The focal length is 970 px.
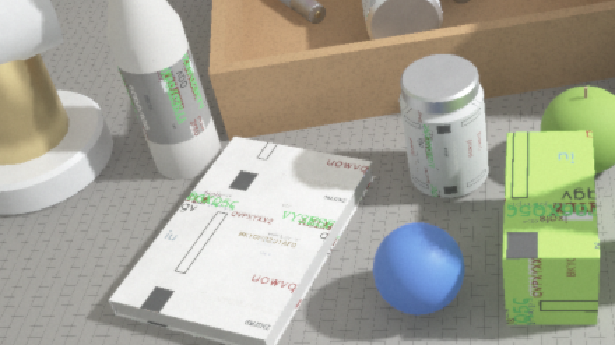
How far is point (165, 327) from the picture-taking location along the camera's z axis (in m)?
0.75

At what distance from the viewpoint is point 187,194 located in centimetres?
85.8

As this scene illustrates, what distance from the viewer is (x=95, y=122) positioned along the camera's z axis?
2.957 ft

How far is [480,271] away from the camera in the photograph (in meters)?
0.73

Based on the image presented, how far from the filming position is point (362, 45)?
2.785 feet

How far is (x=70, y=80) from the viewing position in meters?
1.02

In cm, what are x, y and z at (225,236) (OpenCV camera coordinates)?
(-6.4, 5.1, 78.2)

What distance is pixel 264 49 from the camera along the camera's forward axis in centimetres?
100.1

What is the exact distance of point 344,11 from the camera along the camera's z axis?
1029 millimetres

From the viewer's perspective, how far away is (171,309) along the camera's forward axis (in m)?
0.73

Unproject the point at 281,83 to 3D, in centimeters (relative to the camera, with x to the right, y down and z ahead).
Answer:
(-2.2, -7.9, 86.4)

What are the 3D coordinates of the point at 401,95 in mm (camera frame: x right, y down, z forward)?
(75, -61, 765)
